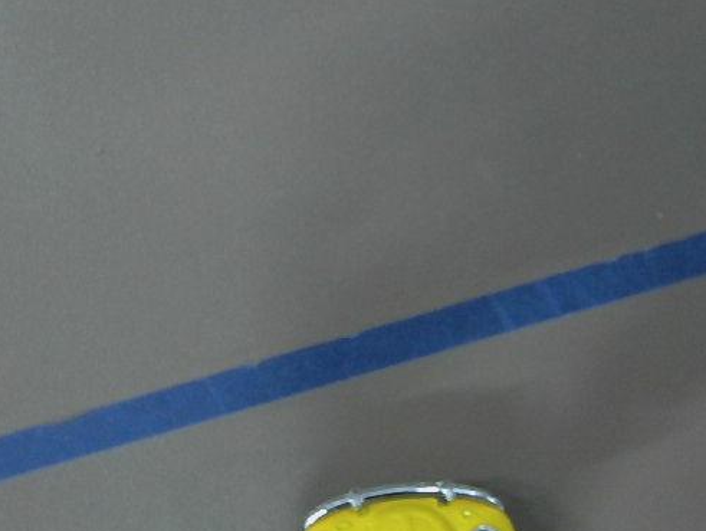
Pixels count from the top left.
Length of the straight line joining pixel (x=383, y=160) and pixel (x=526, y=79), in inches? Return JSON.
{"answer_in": 1.5}
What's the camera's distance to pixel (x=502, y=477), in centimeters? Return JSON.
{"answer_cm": 16.9}
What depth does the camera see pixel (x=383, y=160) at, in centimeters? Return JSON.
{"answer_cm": 16.6}
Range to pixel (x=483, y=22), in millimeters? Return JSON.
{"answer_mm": 161}
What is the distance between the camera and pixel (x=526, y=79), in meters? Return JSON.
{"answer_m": 0.161}
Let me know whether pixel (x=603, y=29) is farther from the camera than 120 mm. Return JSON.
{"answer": true}
